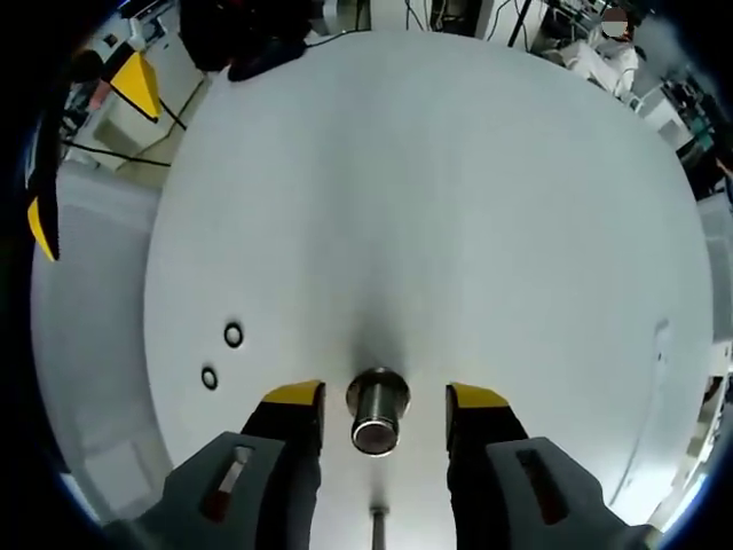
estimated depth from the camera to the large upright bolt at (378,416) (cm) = 8.2
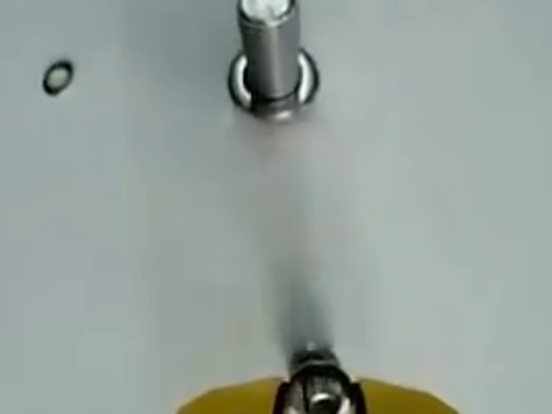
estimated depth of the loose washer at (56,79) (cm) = 18.9
